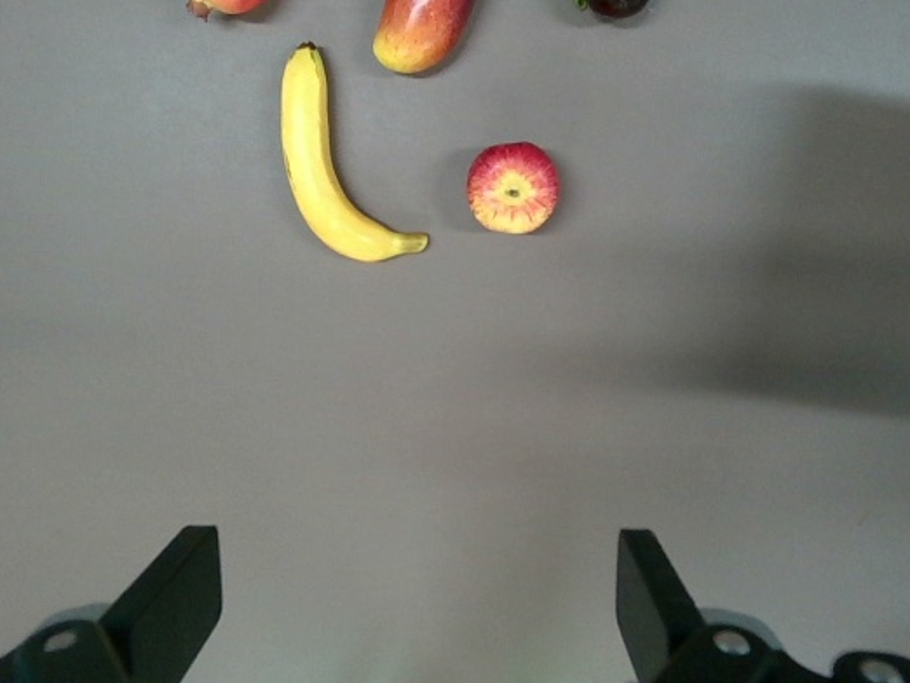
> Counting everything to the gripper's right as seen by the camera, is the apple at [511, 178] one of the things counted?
Yes.
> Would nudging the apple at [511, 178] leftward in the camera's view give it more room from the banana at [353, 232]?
No.
